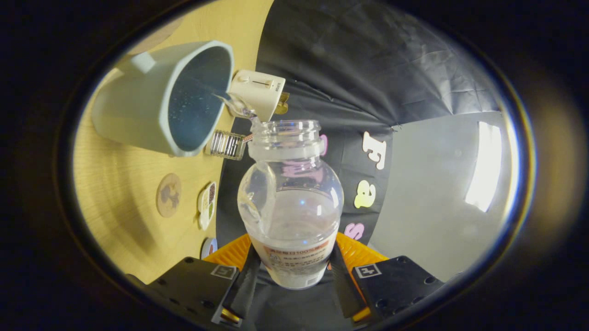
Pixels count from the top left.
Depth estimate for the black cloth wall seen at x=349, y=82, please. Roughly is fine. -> I'd estimate 78 centimetres.
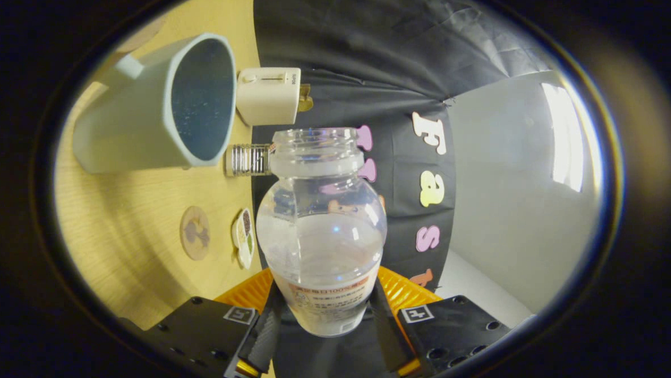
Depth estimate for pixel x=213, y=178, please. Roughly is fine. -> I'd estimate 27 centimetres.
